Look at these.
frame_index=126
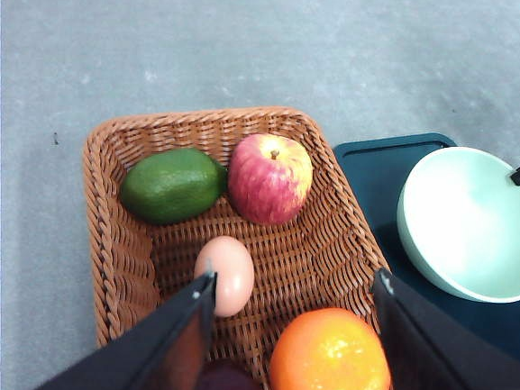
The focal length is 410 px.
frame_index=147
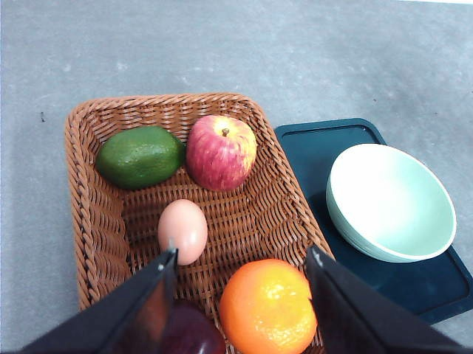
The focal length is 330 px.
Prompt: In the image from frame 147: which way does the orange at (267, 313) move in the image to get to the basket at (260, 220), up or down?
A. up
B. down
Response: A

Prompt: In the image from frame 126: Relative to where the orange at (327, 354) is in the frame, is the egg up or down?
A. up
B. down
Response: A

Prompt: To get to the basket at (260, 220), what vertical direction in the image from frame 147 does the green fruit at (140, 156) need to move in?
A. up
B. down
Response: B

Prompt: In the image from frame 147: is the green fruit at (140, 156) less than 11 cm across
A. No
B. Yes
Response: B

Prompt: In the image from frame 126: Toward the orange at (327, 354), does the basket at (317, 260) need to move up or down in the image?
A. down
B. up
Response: A

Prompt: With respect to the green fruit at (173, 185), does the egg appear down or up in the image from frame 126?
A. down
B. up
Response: A

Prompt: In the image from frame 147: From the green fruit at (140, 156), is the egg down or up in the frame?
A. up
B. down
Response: B

